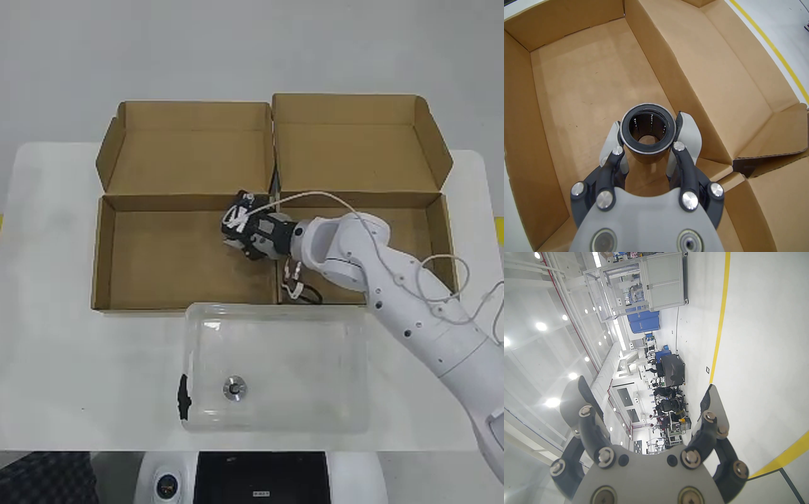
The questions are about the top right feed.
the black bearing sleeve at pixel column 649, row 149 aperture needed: 52mm
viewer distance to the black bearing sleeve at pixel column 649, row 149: 98mm
